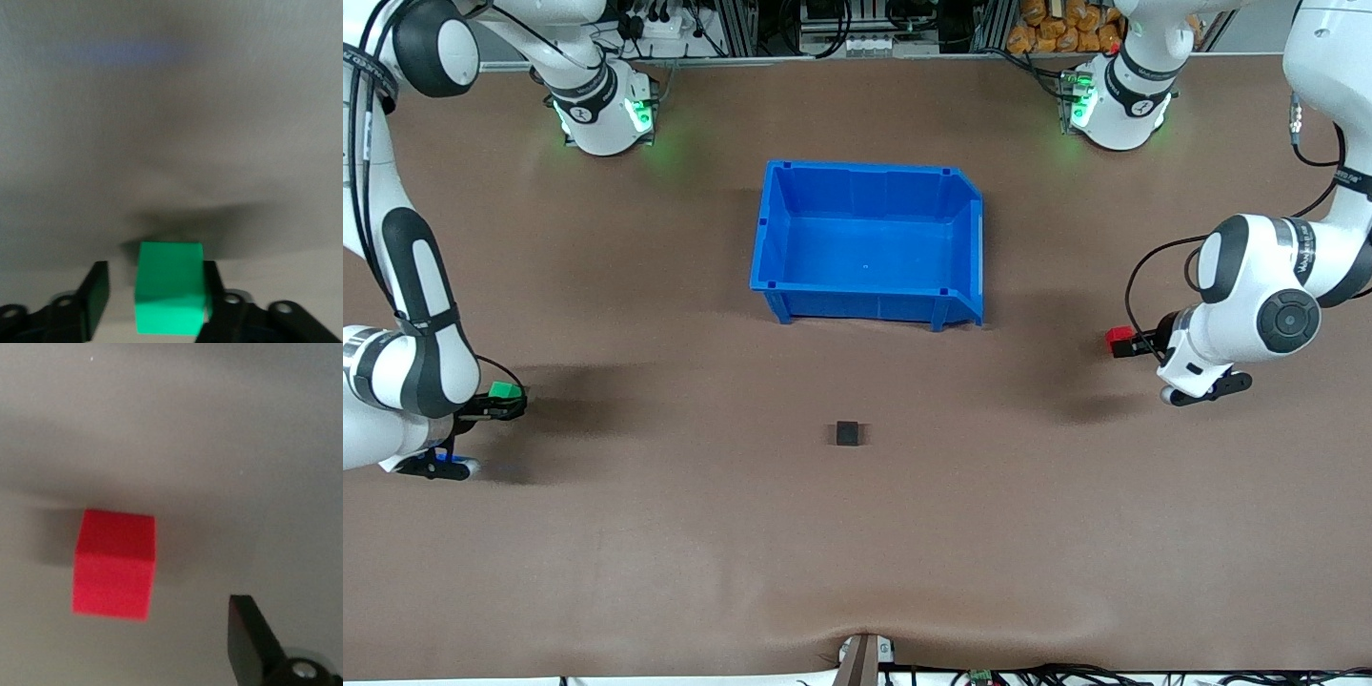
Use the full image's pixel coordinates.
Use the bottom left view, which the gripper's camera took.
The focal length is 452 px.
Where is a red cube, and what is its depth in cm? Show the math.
Location: (115, 563)
Edge pixels: (108, 617), (120, 512)
Apparent span = √((120 - 108)² + (617 - 512)²) = 106 px
True span ≈ 4.6 cm
Distance = focal length · true span / apparent span = 452 · 4.6 / 106 = 19.6 cm
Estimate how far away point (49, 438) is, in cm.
20.2
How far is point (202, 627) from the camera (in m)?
0.24
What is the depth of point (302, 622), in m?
0.23
